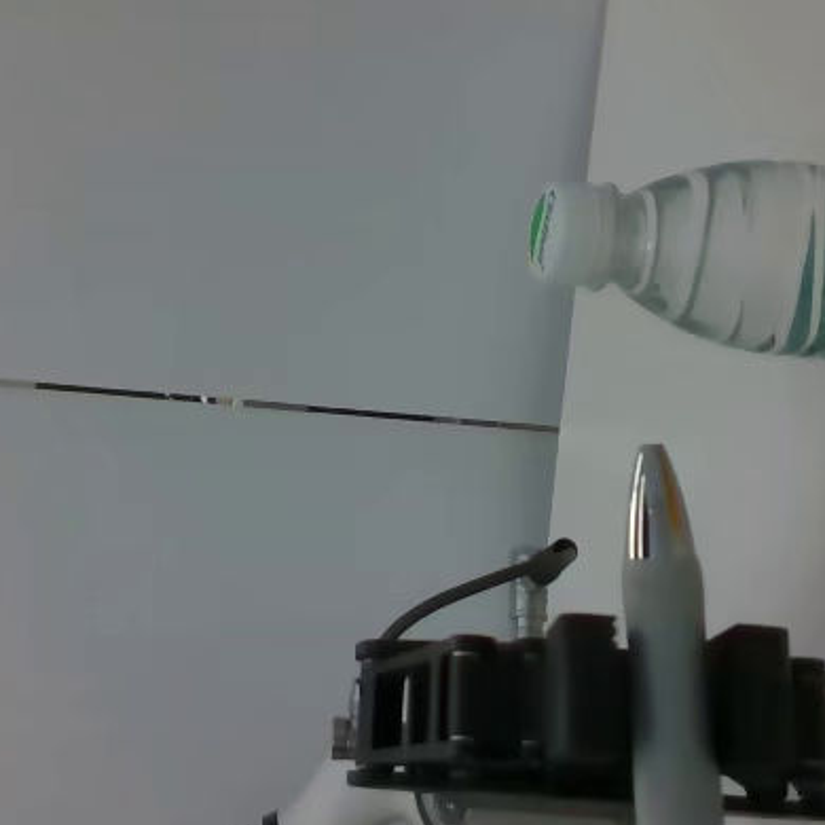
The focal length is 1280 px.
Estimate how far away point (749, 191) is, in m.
0.380
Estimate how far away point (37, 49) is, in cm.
79.2
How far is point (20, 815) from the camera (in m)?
0.844
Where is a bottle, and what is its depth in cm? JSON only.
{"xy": [804, 261], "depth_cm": 37.7}
